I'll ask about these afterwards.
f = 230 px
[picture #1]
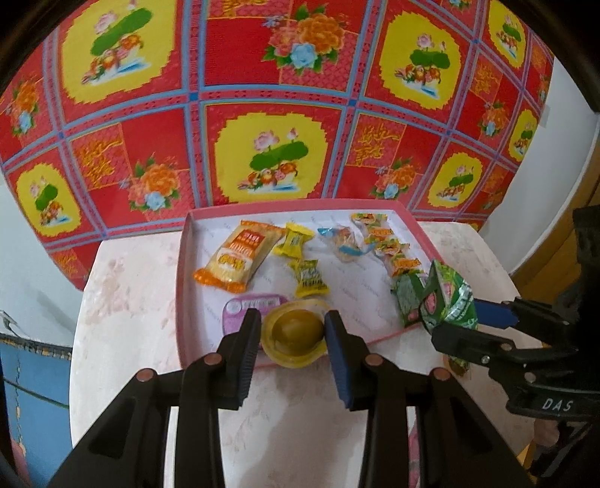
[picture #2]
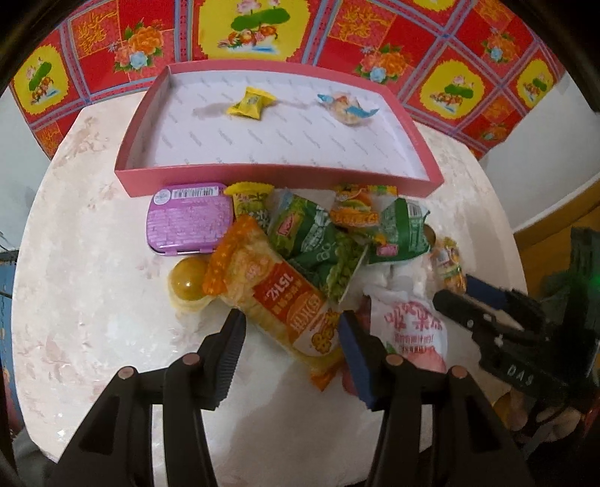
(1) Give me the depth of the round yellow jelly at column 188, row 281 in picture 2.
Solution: 0.123 m
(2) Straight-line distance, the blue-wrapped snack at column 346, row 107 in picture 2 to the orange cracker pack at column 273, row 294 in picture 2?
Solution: 0.200 m
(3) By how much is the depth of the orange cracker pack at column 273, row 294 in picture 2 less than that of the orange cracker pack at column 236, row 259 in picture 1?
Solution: 0.091 m
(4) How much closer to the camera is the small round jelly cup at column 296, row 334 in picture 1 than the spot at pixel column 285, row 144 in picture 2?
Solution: 0.077 m
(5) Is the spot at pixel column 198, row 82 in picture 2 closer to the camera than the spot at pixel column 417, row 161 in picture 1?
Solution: yes
